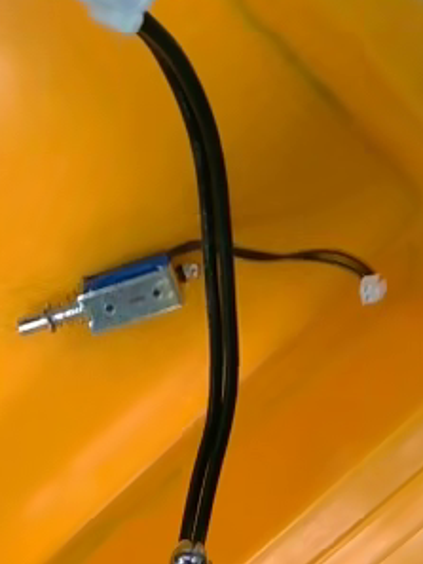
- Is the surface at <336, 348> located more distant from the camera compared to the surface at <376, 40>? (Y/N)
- Y
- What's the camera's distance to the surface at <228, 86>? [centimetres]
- roughly 21.8 cm
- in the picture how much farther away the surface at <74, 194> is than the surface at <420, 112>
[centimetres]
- roughly 6.4 cm
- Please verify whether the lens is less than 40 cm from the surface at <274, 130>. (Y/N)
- Y
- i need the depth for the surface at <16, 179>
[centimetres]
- roughly 22.0 cm
